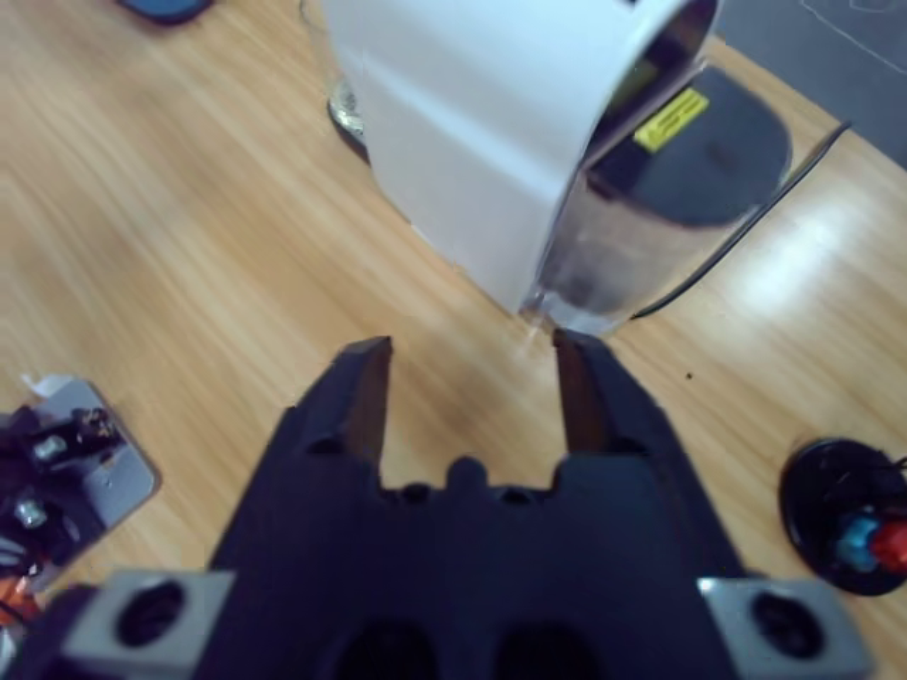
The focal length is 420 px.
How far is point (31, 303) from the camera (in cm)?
33.2
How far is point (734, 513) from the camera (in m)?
0.305
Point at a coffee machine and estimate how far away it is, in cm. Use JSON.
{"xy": [561, 145], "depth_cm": 18.7}
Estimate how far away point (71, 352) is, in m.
0.321
